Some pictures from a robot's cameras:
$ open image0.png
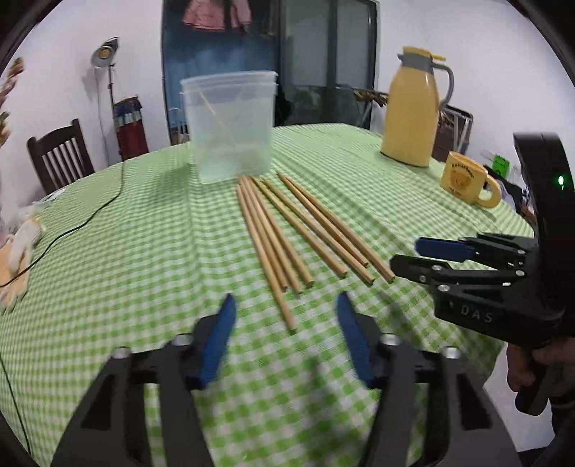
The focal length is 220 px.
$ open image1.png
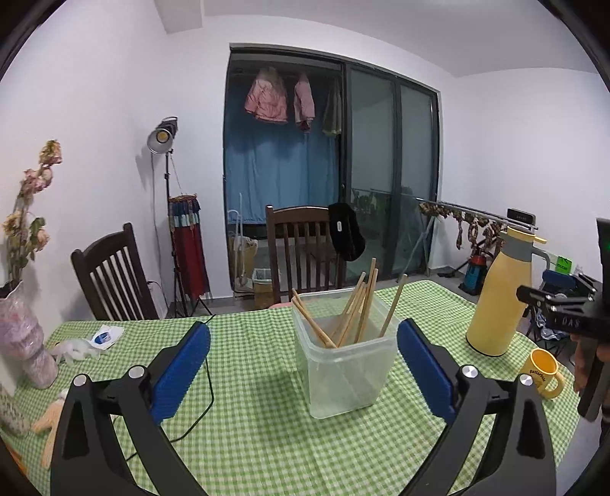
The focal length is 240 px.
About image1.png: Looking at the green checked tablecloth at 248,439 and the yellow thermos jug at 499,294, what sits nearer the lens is the green checked tablecloth.
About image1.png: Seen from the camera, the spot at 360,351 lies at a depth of 273 millimetres.
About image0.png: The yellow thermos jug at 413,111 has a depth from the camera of 376 millimetres.
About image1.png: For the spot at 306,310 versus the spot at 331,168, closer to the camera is the spot at 306,310.
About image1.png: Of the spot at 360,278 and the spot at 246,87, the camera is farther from the spot at 246,87.
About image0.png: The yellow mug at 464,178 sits 300 millimetres from the camera.
